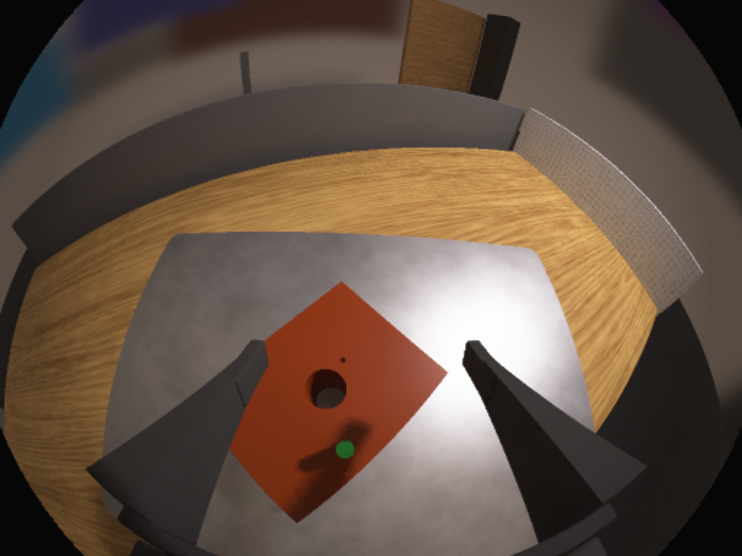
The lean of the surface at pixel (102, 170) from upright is 0 deg.
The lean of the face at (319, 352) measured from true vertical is 90 deg.
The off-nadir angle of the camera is 36 deg.
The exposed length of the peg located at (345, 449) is 3 cm.
